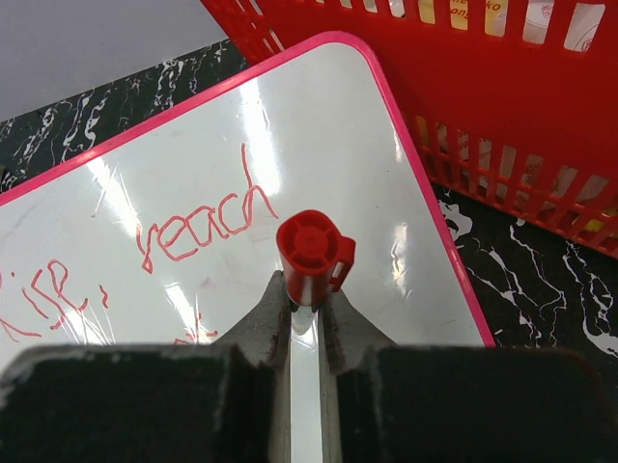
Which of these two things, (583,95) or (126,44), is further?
(126,44)

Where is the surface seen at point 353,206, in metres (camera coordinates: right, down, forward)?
(0.023, -0.016, 0.213)

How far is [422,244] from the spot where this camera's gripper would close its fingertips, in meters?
0.090

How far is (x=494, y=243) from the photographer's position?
1.002 ft

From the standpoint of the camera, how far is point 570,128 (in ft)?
0.594

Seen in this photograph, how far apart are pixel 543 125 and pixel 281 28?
0.170 meters

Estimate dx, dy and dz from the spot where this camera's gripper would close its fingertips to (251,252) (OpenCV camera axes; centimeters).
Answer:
(-3.4, -1.0, 7.4)

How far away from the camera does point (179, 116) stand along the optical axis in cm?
21.6

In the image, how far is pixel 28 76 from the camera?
1.921ft

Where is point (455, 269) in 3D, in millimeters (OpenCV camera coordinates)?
(81, 19, 214)

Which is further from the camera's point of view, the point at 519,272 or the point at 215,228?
the point at 519,272

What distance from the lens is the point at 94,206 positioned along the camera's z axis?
0.228m

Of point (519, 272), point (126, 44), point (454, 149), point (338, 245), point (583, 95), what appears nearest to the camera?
point (338, 245)

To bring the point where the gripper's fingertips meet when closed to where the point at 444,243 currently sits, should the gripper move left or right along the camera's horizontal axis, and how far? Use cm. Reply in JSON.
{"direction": "right", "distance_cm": 7.6}

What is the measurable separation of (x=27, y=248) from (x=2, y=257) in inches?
0.74

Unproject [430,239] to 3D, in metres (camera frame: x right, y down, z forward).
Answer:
(0.066, 0.002, 0.211)

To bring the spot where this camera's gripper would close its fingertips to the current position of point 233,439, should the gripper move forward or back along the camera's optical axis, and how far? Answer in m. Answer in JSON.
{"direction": "back", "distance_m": 0.106}

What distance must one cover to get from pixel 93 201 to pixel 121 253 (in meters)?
0.036

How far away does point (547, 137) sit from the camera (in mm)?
196

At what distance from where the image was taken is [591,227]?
0.250 metres

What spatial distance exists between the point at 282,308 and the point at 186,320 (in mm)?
149

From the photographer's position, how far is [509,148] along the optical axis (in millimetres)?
224

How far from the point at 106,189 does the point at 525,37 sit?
231 millimetres

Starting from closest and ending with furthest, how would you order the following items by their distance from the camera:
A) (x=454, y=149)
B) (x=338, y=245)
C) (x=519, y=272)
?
(x=338, y=245) < (x=454, y=149) < (x=519, y=272)

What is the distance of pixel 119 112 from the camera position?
0.557 metres

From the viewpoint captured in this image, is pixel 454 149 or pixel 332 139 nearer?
pixel 332 139

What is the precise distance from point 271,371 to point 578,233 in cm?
28.7
